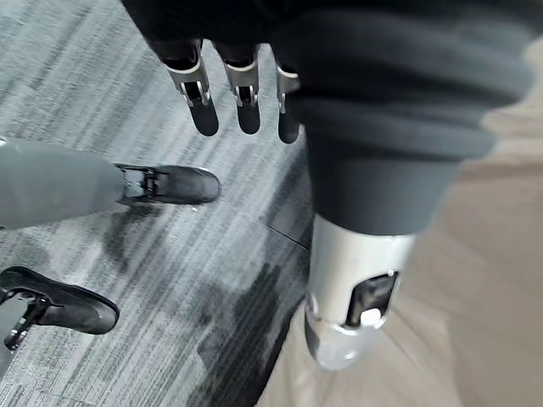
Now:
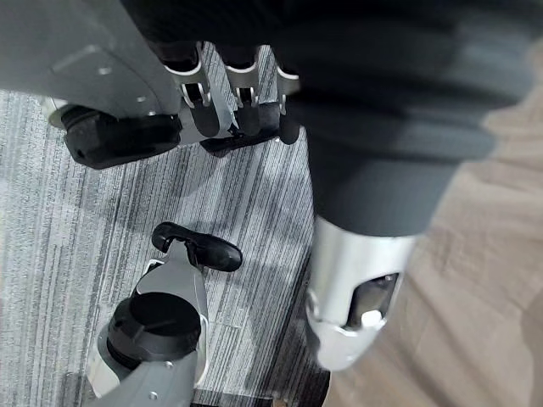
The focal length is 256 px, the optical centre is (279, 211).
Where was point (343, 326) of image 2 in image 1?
on the gripper
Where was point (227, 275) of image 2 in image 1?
[93, 340]
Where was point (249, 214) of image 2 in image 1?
[142, 270]
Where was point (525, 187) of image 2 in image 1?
[407, 346]
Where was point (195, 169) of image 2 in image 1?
hidden
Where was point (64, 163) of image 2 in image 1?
out of view
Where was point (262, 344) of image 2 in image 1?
out of view
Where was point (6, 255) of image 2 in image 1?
out of view
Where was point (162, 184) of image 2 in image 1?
hidden
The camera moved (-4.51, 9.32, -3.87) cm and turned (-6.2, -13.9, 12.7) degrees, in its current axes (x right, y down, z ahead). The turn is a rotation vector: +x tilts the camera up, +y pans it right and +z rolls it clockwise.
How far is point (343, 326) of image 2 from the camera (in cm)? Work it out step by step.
In image 1: it moves with the camera, so can't triangulate
Depth ≈ 7.9 cm
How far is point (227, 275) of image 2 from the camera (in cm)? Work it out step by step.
In image 1: (93, 340)
Lens distortion: small
Without the rotation = (93, 340) rotated by (6.2, 13.9, -12.7) degrees = (204, 320)
Disparity in y = 320 - 275 = 45 px
Pixels from centre = 320 - 211 = 109 px
Depth = (focal length * move down - pixels from centre * move ahead) / disparity = (256 * 9.32 - 109 * (-3.87)) / 45 = (2385.92 - (-421.83)) / 45 = 2807.75 / 45 = 62.4 cm
